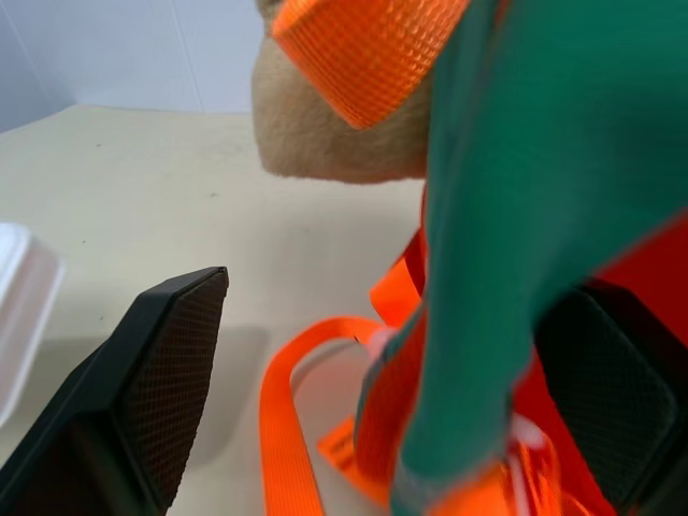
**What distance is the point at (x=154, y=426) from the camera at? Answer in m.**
Depth: 0.064 m.

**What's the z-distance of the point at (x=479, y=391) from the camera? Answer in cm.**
Depth: 7.4 cm.

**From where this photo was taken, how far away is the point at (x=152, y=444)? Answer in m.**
Around 0.064 m.

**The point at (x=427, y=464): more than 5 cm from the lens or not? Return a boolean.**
True

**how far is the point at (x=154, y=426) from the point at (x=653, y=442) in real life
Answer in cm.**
Roughly 7.4 cm.

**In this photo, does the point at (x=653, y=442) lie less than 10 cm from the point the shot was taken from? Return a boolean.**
True

